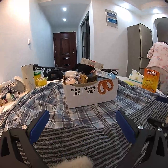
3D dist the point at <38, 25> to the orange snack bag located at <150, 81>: 225.7cm
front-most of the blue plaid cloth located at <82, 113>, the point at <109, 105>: the blue plaid cloth located at <82, 113>
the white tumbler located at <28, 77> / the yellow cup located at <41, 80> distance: 9.7cm
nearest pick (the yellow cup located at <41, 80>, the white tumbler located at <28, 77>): the white tumbler
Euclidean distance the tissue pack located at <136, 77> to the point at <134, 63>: 143.2cm
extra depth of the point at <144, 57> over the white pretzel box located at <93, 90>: 104.2cm
